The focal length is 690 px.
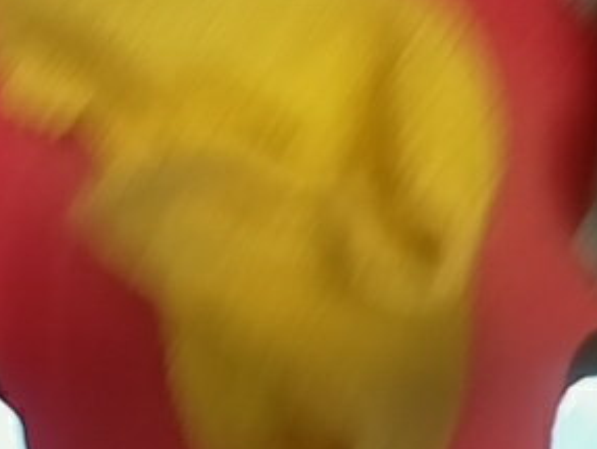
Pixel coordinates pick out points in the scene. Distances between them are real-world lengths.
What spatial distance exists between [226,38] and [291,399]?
67 mm

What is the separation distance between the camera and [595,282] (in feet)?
0.467

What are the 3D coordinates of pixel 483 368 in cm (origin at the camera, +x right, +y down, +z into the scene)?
(3.6, 2.8, 14.0)

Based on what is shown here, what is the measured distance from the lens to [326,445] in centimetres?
12.9

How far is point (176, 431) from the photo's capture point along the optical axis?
0.439 feet

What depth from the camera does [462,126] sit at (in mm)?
127

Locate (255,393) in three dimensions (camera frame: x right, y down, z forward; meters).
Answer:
(-0.008, 0.031, 0.129)

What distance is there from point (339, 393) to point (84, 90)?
73 millimetres

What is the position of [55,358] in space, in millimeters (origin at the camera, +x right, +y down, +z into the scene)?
(-46, 26, 131)

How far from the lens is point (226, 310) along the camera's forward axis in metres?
0.128

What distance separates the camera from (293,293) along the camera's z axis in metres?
0.129

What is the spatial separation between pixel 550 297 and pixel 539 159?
28 mm

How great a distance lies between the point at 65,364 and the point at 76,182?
3.5cm

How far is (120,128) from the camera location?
0.128 metres

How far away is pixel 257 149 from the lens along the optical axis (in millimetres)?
128

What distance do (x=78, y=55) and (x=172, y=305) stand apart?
5.0 cm

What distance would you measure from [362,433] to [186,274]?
0.140ft

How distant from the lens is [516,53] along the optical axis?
140mm
